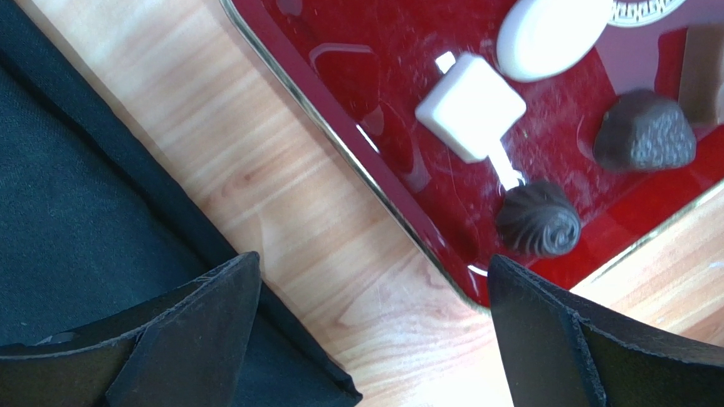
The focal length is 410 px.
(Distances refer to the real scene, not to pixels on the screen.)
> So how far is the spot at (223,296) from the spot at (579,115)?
136 millimetres
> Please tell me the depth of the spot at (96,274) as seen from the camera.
143 millimetres
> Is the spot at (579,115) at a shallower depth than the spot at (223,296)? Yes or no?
no
